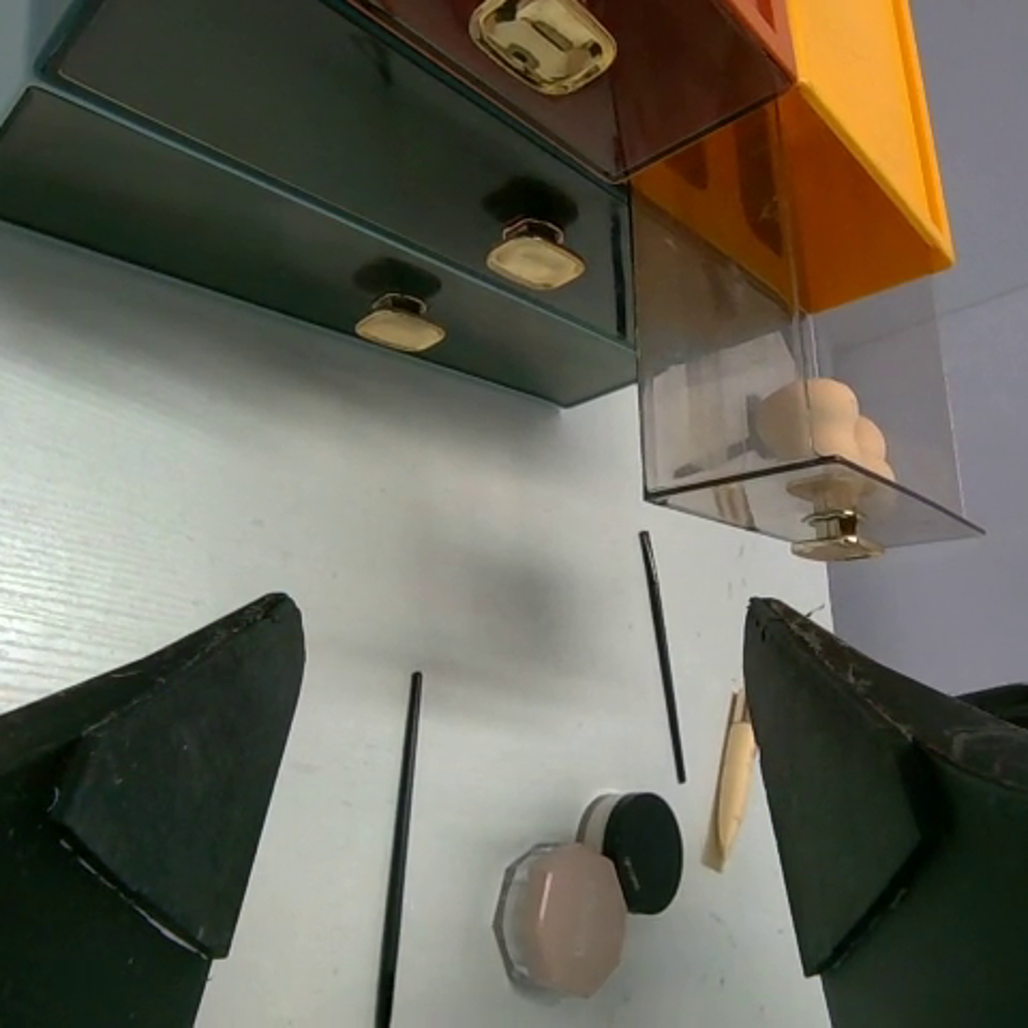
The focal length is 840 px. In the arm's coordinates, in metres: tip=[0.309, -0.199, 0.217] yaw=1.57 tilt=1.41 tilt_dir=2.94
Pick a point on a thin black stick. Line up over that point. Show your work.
Thin black stick: pixel (647, 557)
Where the gripper would land: (39, 738)
Gap right in the image ≈ 0.334 m
Gap up in the image ≈ 0.163 m
Image right, in the arm's axes = (cos(yaw), sin(yaw)) = (cos(1.57), sin(1.57)) = (0.001, 1.000)
Image up, in the arm's axes = (-sin(yaw), cos(yaw)) = (-1.000, 0.001)
Move = gap right × image right + gap up × image up = 0.334 × (0.001, 1.000) + 0.163 × (-1.000, 0.001) = (-0.163, 0.334) m
New position = tip + move = (0.309, -0.199) + (-0.163, 0.334) = (0.146, 0.135) m
Distance to move = √((-0.163)² + 0.334²) = 0.372 m
Lined up before moving (within 0.02 m)? 0.372 ≥ 0.02, so no
